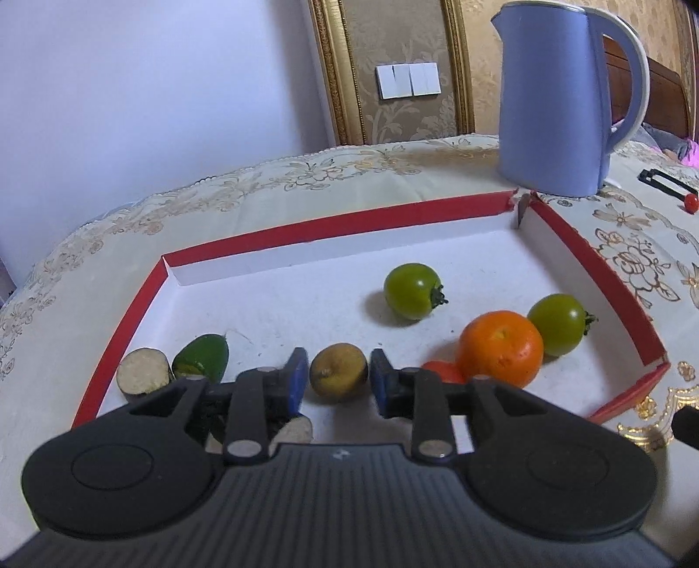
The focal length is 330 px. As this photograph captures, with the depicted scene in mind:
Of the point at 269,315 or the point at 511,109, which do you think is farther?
the point at 511,109

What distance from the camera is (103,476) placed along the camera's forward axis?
0.04 m

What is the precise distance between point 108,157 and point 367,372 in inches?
35.90

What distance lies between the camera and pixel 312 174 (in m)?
0.45

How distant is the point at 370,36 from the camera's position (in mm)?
632

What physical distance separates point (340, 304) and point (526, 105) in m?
0.30

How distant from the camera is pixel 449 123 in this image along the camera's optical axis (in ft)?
2.64

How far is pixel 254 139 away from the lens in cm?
78.4

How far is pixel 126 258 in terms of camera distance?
1.144ft

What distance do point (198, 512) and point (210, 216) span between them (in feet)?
1.31

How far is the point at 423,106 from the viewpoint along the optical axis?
76.2 centimetres

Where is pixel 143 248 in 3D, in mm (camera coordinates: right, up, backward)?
(-255, 36, -364)

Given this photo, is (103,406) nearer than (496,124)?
Yes

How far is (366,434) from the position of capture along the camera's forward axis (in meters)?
0.14

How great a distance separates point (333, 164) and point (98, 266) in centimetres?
37.7

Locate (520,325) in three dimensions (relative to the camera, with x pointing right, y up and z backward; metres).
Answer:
(0.084, -0.023, -0.136)

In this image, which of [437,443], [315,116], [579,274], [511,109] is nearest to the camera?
[437,443]

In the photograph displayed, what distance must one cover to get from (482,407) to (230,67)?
87.3 centimetres

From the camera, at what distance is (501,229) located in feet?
0.82

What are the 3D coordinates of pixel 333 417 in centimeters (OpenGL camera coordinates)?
(-0.4, -7.0, -15.1)

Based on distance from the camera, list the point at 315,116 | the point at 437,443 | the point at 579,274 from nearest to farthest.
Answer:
the point at 437,443 → the point at 579,274 → the point at 315,116

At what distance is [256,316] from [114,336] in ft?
0.34

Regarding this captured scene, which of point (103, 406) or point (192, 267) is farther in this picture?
point (192, 267)
